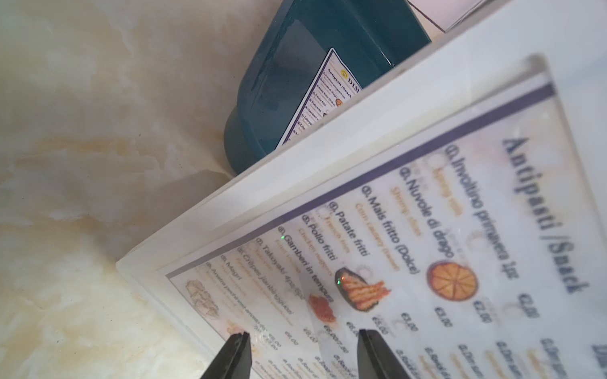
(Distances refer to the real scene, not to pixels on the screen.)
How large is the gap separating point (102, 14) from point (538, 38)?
0.266 meters

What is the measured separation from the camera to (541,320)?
8.5 centimetres

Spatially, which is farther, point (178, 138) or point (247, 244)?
point (178, 138)

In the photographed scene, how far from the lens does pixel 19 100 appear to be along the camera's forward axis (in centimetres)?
16.5

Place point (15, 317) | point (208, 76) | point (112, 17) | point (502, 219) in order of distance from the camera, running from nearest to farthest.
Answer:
1. point (502, 219)
2. point (15, 317)
3. point (112, 17)
4. point (208, 76)

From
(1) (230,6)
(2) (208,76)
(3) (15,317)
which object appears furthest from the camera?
(1) (230,6)

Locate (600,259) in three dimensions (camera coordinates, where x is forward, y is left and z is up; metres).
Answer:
(0.070, -0.077, -0.017)

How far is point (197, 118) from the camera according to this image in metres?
0.237

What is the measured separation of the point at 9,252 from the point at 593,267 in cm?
25.4

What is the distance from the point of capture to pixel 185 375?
7.45 inches

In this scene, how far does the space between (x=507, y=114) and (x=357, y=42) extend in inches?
15.87

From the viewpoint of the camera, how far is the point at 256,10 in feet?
1.010

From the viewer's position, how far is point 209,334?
0.166 m

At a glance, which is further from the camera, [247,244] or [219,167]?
[219,167]

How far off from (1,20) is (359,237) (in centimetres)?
24.7

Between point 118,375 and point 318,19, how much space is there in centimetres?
40.0

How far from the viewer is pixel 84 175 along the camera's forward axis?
177 mm

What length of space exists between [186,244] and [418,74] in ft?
0.387

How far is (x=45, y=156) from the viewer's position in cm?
16.7

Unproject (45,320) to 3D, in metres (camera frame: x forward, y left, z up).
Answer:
(0.152, 0.148, -0.071)

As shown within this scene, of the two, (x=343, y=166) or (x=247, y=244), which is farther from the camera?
(x=247, y=244)

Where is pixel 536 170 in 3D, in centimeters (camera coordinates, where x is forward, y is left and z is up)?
(6.8, -5.8, 0.4)

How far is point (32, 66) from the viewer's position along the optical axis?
173 mm
